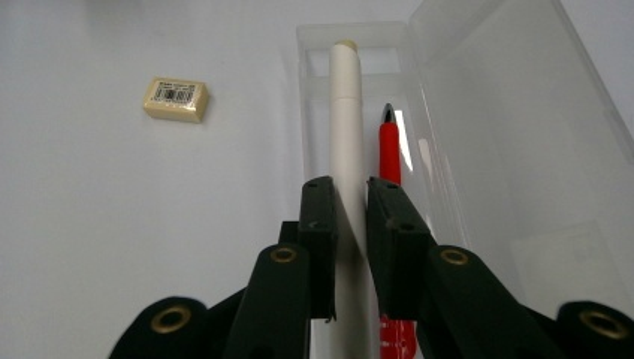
Edge to edge, how wide is the eraser at (x=177, y=97)? Report lengths in centimetres. Return JSON.
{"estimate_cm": 2.3}
What's the camera depth reading for the red pen at (x=396, y=334)? Report lengths in centimetres. Return JSON.
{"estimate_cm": 14.4}
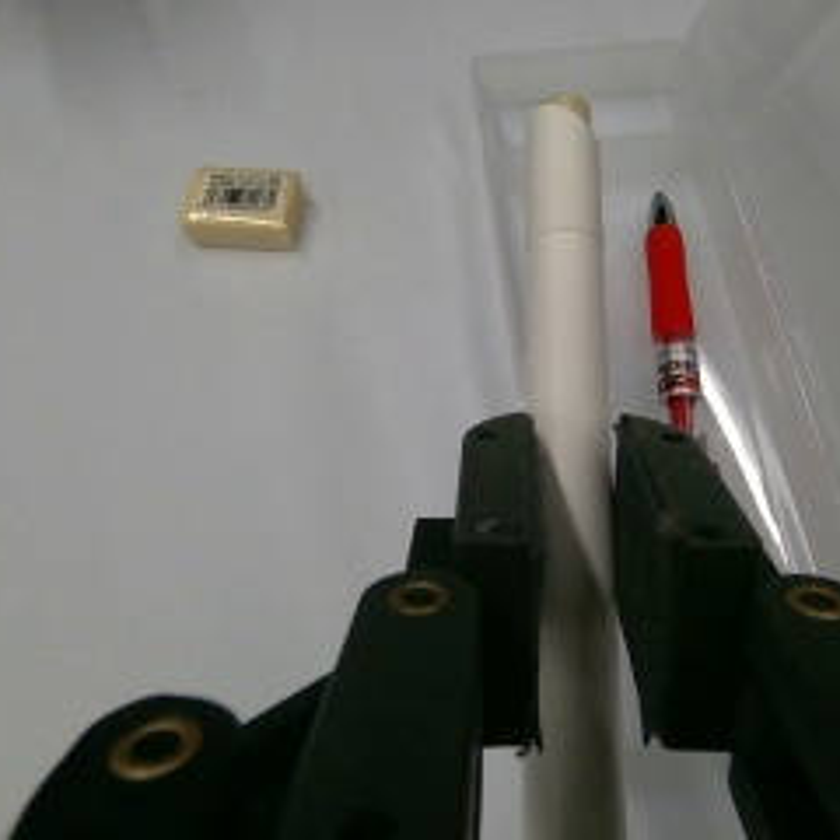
What's the camera depth reading for the eraser at (x=243, y=204)? Report lengths in centimetres. Return JSON.
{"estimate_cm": 22.6}
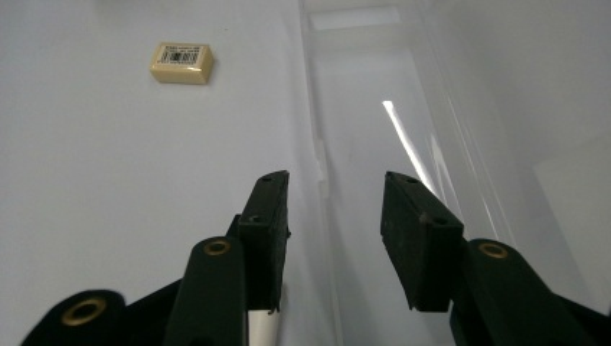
What's the camera depth reading for the eraser at (x=180, y=62)? Report lengths in centimetres. Return JSON.
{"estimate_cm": 18.4}
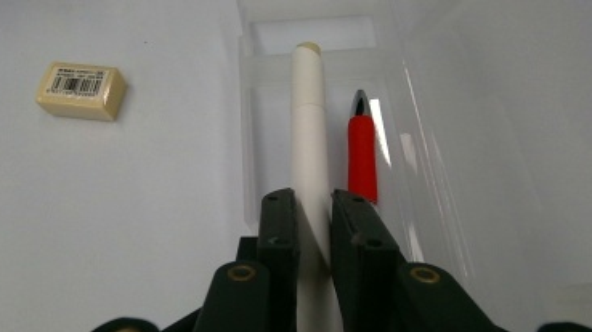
What's the camera depth reading for the white stick at (x=318, y=287)? Report lengths in centimetres. Return JSON.
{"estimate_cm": 8.8}
